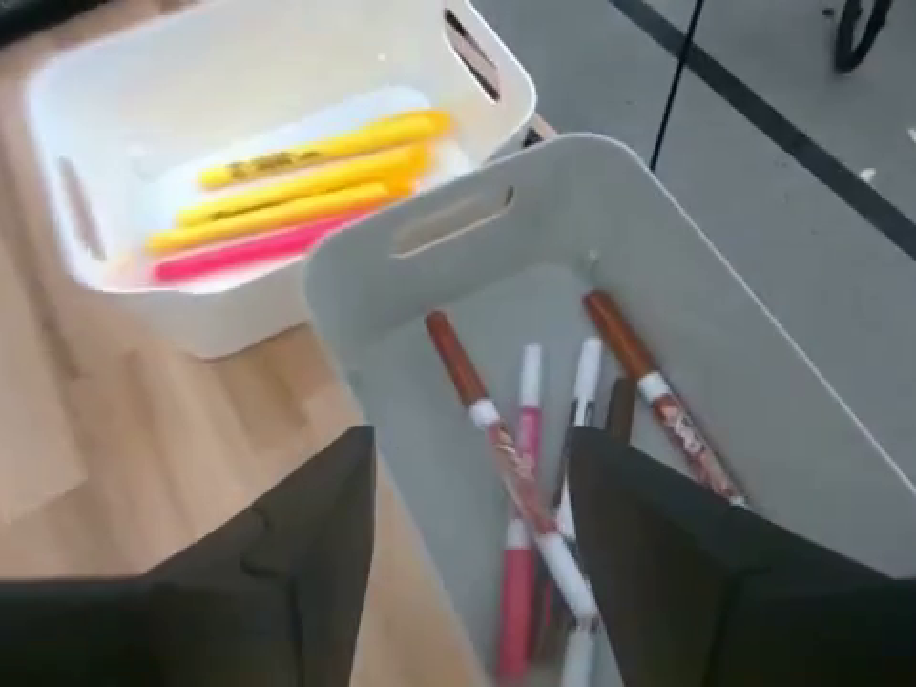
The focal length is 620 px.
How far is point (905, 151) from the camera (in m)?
1.337
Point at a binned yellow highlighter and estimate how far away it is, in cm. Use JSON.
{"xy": [256, 218], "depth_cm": 31.5}
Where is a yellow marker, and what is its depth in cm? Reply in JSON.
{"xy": [413, 126], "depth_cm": 33.3}
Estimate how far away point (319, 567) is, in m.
0.066
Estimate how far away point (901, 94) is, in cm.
140.5
